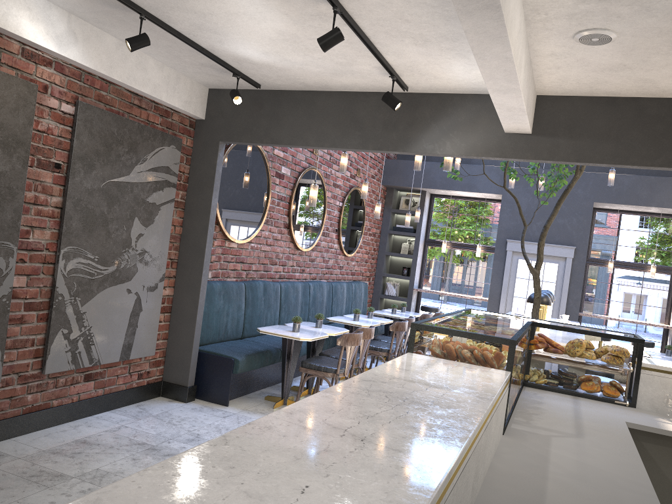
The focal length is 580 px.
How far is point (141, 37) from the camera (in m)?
3.738
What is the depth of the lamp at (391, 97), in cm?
438.7
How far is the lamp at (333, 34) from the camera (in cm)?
328.1
